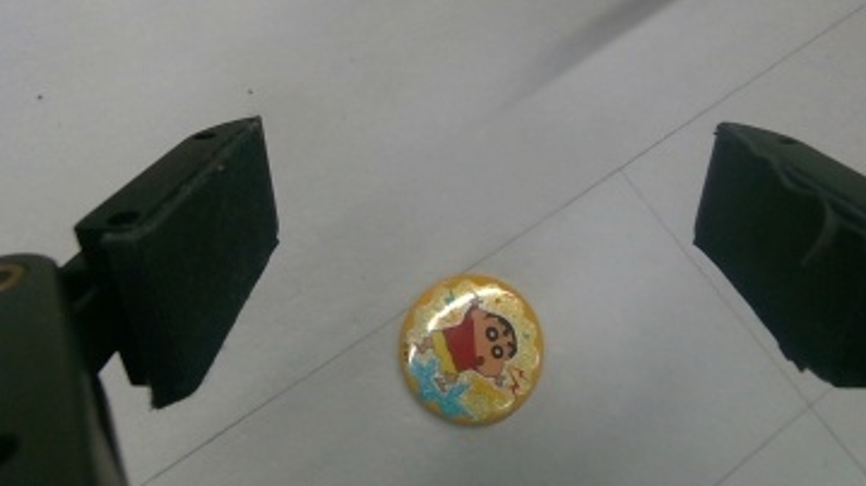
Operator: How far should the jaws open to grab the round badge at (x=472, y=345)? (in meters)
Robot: 0.04
